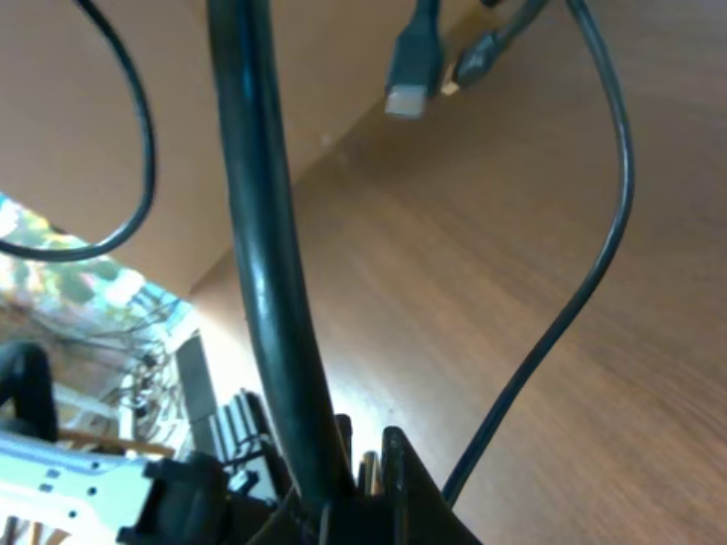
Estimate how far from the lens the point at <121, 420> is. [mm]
2450 millimetres
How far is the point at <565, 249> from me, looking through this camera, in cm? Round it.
49 centimetres
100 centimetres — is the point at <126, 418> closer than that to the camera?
no
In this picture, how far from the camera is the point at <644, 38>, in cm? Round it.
59 centimetres
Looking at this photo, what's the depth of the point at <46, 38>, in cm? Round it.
69 centimetres
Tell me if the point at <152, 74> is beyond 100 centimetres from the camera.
no
